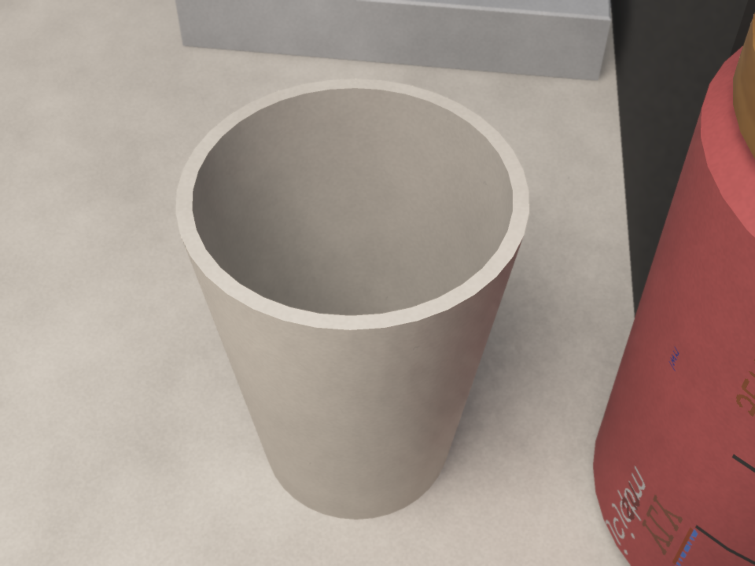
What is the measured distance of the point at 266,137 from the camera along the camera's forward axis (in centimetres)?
21.0

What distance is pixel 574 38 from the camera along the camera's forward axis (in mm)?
334

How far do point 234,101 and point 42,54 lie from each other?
0.073m

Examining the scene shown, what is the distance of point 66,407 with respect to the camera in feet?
0.856

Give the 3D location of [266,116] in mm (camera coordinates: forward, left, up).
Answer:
(207, 23, 34)

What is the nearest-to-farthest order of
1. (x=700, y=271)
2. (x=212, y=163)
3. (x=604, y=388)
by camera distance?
(x=700, y=271)
(x=212, y=163)
(x=604, y=388)

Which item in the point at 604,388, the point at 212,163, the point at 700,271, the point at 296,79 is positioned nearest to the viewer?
the point at 700,271

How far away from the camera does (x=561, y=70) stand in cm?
34.5

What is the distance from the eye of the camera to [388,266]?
242mm

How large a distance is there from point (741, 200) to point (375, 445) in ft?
0.294

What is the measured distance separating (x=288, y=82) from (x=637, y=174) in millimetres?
122

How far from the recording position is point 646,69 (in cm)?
29.4

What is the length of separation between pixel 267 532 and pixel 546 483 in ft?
0.224

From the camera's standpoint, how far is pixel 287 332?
17.3 centimetres

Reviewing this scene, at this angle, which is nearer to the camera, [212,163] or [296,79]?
[212,163]

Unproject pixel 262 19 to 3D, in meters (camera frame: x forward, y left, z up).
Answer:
(0.344, 0.039, 0.089)

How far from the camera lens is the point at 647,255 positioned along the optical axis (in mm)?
270

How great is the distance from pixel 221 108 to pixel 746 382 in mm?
217

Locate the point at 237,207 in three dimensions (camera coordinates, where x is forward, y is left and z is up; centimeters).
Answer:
(21.2, 2.9, 1.6)

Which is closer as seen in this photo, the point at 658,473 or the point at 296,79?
the point at 658,473

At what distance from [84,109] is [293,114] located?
5.90 inches

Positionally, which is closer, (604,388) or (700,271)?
(700,271)

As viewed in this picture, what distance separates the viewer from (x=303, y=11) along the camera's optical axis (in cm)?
34.0
